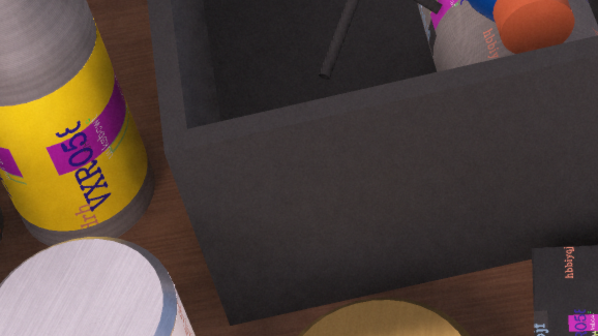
Q1. Depth of point (x=437, y=42) minus depth of point (x=511, y=118) in centimeters? Leave out the unit.
A1. 9.0

Q2. Is point (x=458, y=35) at less than 32 cm from the camera?
A2. No

Q3. Where along the depth axis is point (x=82, y=46), counting from the camera in centimeters? Leave out the unit.
A3. 62.3

Q4. Between point (x=297, y=71) and point (x=252, y=132), which is nearer the lens?
A4. point (x=252, y=132)

Q5. camera to point (x=267, y=104) distance pls
I need it in centimeters. Leave out the unit.
A5. 73.2

Q6. Find the real distance, not the image one, between point (x=267, y=104) and point (x=297, y=71). I need it in centimeters. Leave out the unit.
A6. 2.5

